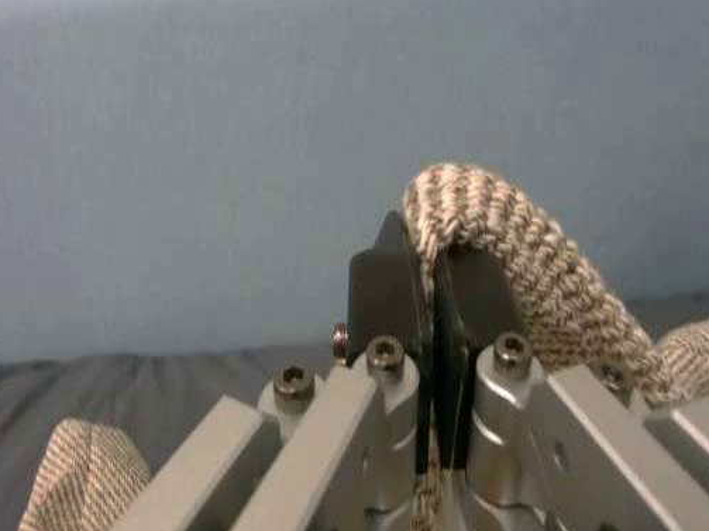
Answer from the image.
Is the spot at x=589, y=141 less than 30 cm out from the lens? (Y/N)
N
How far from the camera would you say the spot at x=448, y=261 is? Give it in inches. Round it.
The camera is 4 in from the spot at x=448, y=261.
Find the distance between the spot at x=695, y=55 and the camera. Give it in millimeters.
It's about 512 mm away.
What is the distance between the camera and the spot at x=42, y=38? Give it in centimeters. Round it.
About 47 cm from the camera.
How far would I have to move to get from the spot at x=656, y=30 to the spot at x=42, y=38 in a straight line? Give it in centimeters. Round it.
Best guess: 66 cm.
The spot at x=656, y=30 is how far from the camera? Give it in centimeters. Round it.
Close to 50 cm.
